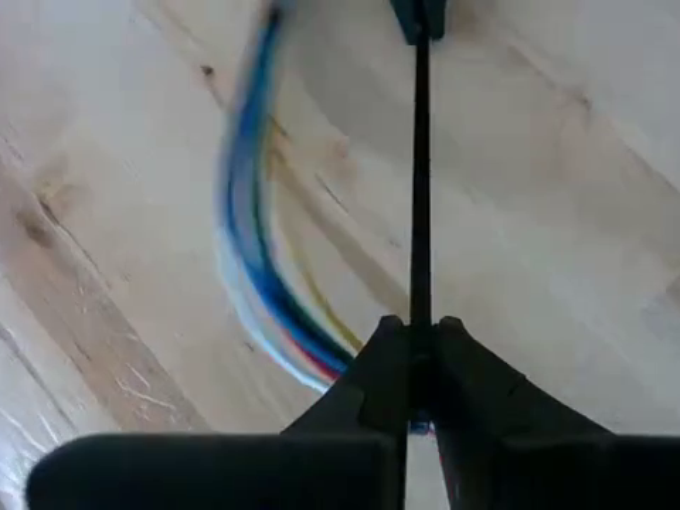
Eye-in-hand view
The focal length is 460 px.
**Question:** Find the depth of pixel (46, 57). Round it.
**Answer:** roughly 21 cm

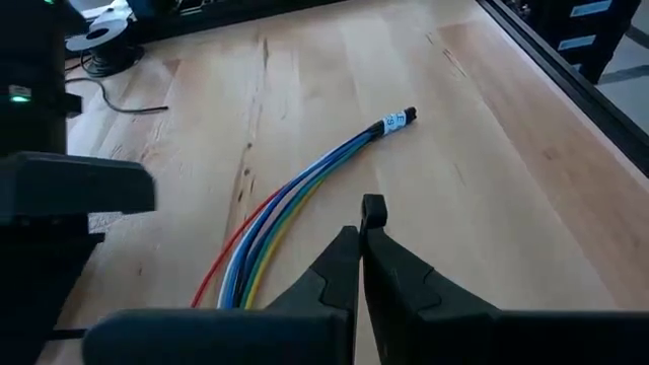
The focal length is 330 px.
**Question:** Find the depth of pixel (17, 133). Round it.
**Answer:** roughly 15 cm

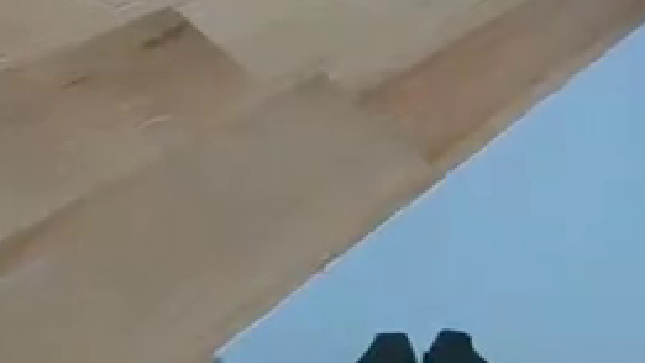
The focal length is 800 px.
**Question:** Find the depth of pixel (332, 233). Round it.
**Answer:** roughly 20 cm

